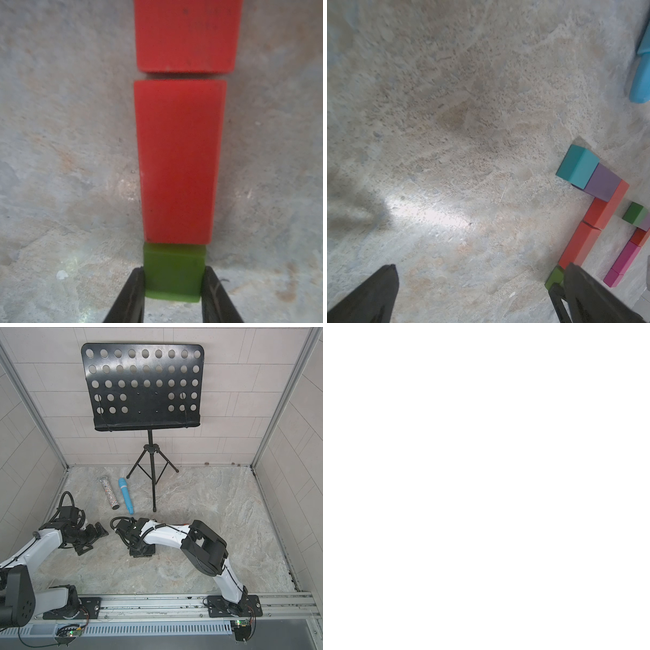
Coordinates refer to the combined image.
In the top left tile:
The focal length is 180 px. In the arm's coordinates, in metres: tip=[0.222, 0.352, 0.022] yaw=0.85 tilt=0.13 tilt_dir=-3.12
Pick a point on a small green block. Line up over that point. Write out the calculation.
Small green block: pixel (172, 259)
Spot straight below the gripper: (173, 272)
Gap right in the image ≈ -0.001 m
Gap up in the image ≈ 0.013 m
Image right, in the arm's axes = (cos(yaw), sin(yaw)) = (cos(0.85), sin(0.85)) = (0.660, 0.751)
Image up, in the arm's axes = (-sin(yaw), cos(yaw)) = (-0.751, 0.660)
Move = gap right × image right + gap up × image up = -0.001 × (0.660, 0.751) + 0.013 × (-0.751, 0.660) = (-0.010, 0.008) m
New position = tip + move = (0.222, 0.352) + (-0.010, 0.008) = (0.212, 0.360) m
Distance to move = √((-0.010)² + 0.008²) = 0.013 m
Lined up to begin with (within 0.02 m)? 0.013 < 0.02, so yes
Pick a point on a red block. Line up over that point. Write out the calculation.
Red block: pixel (178, 162)
Spot straight below the gripper: (173, 272)
Gap right in the image ≈ 0.002 m
Gap up in the image ≈ 0.059 m
Image right, in the arm's axes = (cos(yaw), sin(yaw)) = (cos(0.85), sin(0.85)) = (0.660, 0.751)
Image up, in the arm's axes = (-sin(yaw), cos(yaw)) = (-0.751, 0.660)
Move = gap right × image right + gap up × image up = 0.002 × (0.660, 0.751) + 0.059 × (-0.751, 0.660) = (-0.043, 0.040) m
New position = tip + move = (0.222, 0.352) + (-0.043, 0.040) = (0.179, 0.392) m
Distance to move = √((-0.043)² + 0.040²) = 0.059 m
Lined up to begin with (within 0.02 m)? 0.059 ≥ 0.02, so no
